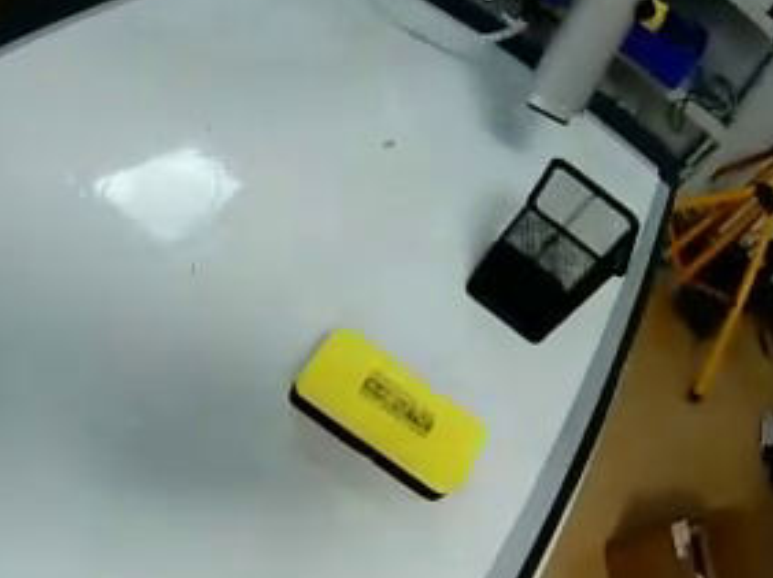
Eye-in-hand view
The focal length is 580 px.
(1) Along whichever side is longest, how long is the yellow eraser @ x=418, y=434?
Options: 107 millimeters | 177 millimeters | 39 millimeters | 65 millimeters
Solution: 107 millimeters
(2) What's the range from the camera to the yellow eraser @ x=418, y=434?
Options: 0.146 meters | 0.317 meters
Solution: 0.317 meters
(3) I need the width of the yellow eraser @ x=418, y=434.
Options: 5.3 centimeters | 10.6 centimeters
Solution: 5.3 centimeters
